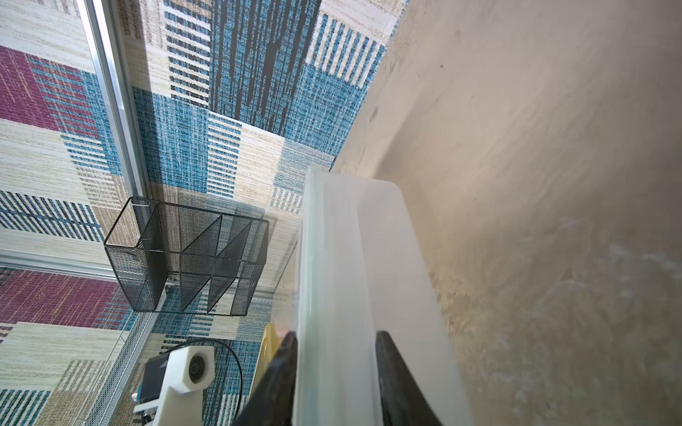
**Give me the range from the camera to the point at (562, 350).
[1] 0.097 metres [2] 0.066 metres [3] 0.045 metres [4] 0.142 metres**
1

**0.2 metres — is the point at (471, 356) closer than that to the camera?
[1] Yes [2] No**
1

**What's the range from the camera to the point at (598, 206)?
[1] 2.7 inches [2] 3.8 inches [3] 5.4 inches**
2

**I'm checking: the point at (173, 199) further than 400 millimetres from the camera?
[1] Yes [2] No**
1

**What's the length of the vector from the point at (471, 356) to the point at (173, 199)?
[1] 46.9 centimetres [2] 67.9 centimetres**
2

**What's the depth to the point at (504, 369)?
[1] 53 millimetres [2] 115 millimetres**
2

